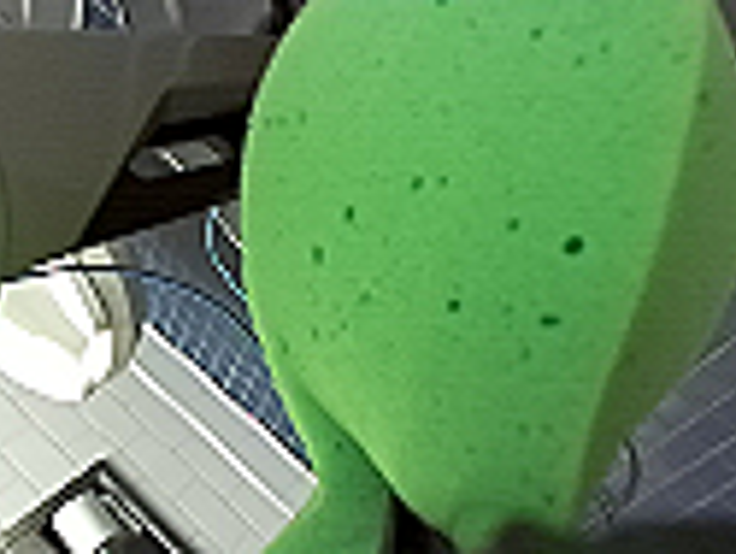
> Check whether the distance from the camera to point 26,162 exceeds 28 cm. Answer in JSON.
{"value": false}
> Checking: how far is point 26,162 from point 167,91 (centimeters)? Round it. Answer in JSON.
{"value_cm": 6}
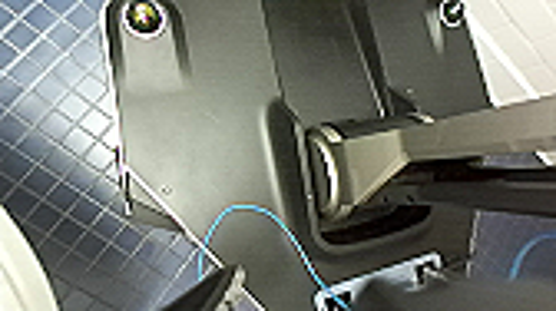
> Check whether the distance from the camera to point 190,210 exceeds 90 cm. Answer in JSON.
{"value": false}
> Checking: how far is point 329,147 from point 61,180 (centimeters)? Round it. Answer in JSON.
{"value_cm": 58}
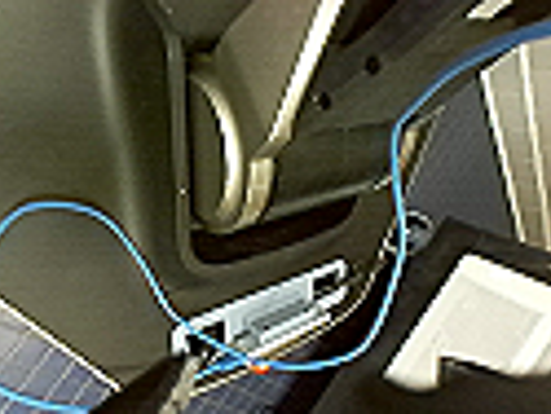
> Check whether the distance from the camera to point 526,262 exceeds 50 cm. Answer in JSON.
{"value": true}
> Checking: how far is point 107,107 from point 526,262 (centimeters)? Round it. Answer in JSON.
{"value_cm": 95}
